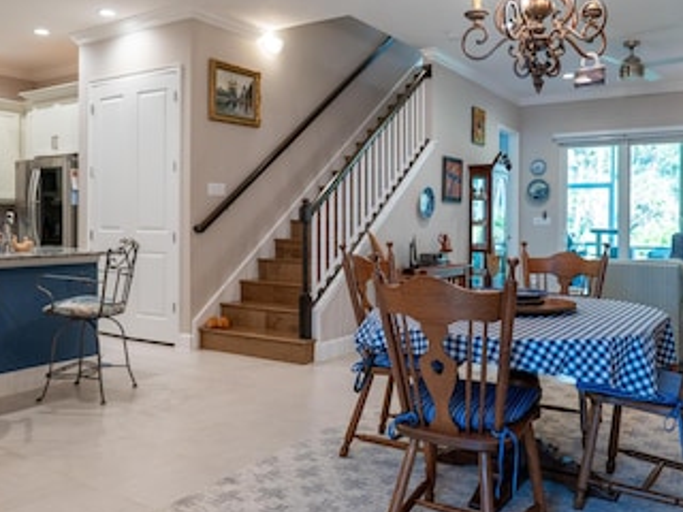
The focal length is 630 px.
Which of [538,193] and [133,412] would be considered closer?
[133,412]

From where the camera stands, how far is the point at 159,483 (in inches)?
105

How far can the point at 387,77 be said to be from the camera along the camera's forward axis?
7542 mm

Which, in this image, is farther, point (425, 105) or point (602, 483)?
point (425, 105)

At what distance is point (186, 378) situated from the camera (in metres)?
4.42

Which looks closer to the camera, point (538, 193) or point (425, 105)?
point (425, 105)

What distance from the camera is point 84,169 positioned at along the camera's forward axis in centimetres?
610

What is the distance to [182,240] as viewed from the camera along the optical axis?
211 inches

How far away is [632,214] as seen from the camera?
328 inches

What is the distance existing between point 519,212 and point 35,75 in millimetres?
6669

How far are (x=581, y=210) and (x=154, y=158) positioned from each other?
234 inches

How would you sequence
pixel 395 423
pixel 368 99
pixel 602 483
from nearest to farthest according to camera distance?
pixel 395 423
pixel 602 483
pixel 368 99

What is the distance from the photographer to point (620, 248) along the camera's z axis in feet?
27.6

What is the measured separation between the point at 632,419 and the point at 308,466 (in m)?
1.95

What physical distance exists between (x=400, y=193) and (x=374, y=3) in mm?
1798

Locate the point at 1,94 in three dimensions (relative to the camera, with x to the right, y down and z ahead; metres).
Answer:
(-3.99, -1.91, 7.42)

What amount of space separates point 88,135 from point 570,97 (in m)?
6.27

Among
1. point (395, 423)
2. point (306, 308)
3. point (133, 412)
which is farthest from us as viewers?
point (306, 308)

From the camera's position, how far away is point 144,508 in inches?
96.0

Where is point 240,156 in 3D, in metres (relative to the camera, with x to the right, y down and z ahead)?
(-0.92, -0.92, 5.76)

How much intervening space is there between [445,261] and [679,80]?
408cm

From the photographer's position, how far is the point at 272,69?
6021mm

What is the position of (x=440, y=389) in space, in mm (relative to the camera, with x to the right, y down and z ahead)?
(304, 401, 1916)
